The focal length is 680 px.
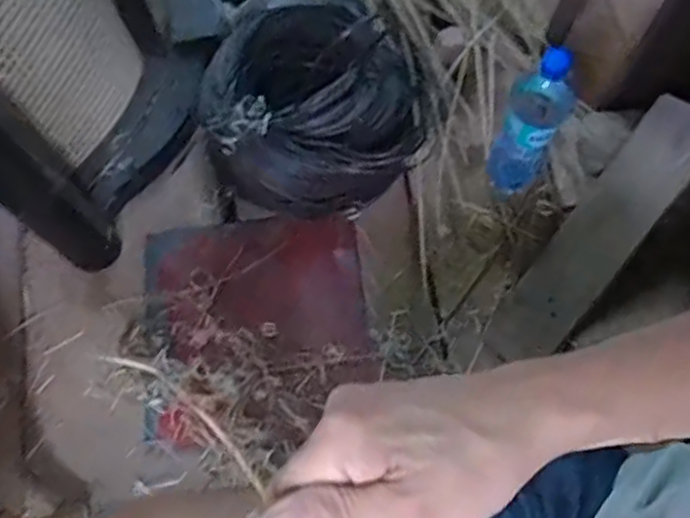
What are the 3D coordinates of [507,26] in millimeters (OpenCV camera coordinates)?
(238, -341, 1007)

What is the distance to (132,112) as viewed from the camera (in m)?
1.020

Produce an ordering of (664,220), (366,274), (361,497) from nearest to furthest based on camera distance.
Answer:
(361,497) < (664,220) < (366,274)

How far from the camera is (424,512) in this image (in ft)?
0.836

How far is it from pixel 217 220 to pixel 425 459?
784 millimetres

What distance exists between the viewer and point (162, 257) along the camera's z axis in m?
0.990

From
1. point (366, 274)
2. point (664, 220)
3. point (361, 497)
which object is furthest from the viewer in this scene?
point (366, 274)

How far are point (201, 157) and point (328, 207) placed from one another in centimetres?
20.9

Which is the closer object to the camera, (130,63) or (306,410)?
(306,410)

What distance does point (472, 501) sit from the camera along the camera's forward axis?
26.4 centimetres

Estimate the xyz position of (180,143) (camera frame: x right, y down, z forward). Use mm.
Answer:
(-248, -174, 1017)

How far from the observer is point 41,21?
0.830 meters

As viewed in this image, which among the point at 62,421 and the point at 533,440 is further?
the point at 62,421

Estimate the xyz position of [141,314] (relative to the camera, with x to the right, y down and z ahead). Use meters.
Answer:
(-0.291, 0.079, 0.964)

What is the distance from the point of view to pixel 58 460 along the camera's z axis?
0.886 m

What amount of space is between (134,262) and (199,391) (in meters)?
0.227

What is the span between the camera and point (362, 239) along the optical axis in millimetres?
1004

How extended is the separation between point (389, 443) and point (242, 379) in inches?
25.99

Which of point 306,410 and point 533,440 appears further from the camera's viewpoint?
point 306,410

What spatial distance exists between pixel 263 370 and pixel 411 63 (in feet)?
1.511

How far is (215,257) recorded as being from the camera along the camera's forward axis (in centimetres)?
99.2

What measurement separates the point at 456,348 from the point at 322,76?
425mm

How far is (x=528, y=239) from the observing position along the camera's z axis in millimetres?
944
